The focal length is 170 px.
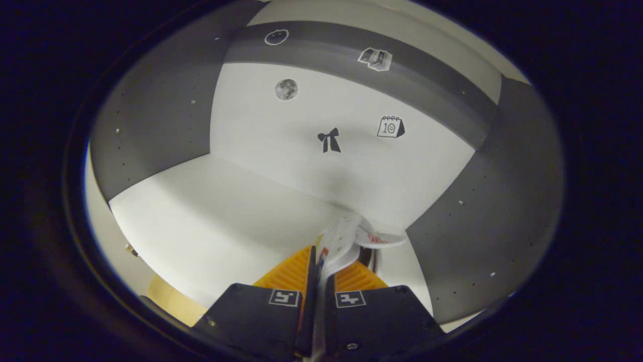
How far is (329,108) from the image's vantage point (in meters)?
0.21

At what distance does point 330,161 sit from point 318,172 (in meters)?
0.03

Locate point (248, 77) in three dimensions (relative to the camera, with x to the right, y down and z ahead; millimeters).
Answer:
(-124, -205, 191)

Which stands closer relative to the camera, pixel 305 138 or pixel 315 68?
pixel 315 68

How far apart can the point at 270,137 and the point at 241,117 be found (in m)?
0.07

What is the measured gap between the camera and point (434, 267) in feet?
0.56

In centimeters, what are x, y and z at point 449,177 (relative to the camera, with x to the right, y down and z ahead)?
(22.6, -1.5, 21.9)

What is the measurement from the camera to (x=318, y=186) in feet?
0.96

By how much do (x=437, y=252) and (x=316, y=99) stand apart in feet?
1.07

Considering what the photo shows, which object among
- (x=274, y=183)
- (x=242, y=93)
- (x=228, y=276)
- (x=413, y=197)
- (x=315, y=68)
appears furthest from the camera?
(x=274, y=183)

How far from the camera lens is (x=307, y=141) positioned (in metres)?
0.25

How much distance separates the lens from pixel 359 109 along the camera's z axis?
20.0 centimetres

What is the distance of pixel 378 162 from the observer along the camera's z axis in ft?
0.79

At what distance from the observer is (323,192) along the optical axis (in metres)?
0.30

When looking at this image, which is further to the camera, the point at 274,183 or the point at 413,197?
the point at 274,183

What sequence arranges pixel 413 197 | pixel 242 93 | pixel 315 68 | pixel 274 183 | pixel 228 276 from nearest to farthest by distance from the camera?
1. pixel 228 276
2. pixel 315 68
3. pixel 242 93
4. pixel 413 197
5. pixel 274 183

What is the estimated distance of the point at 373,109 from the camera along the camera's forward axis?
196 mm

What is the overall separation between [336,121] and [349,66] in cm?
10.2

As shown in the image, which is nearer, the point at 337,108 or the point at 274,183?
the point at 337,108

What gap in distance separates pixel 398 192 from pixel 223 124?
365 millimetres

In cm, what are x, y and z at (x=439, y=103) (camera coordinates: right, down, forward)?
(17.2, -13.5, 15.9)

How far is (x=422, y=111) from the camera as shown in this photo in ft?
0.58

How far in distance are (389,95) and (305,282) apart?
25.3 cm
